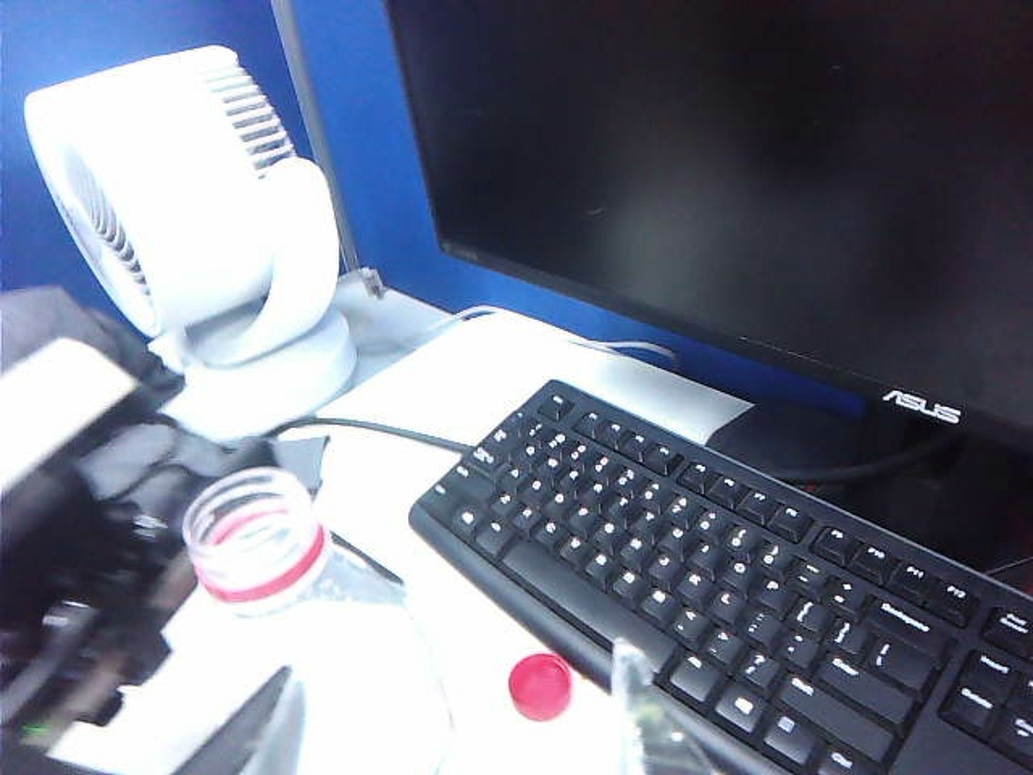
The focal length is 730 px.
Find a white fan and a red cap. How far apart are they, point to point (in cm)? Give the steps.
White fan: at (194, 225), depth ~ 53.1 cm
Red cap: at (541, 687), depth ~ 37.2 cm
Gap across the image ~ 36.4 cm
Depth gap = 53.1 - 37.2 = 15.9 cm
Straight-line distance = sqrt(gap across the image**2 + depth gap**2) = sqrt(36.4**2 + 15.9**2) = 39.7 cm
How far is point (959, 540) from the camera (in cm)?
37.8
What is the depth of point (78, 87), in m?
0.532
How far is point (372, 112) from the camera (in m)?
0.732
